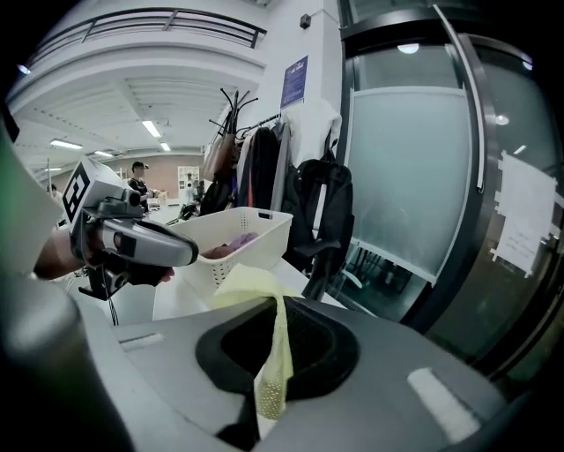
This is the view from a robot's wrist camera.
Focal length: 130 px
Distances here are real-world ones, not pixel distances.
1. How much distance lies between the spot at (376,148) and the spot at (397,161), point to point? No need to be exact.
7in
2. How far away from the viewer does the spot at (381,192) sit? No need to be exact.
32in
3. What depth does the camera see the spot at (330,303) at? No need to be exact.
12in
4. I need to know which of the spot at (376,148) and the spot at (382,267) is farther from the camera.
The spot at (382,267)
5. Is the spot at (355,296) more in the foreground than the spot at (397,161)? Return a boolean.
False
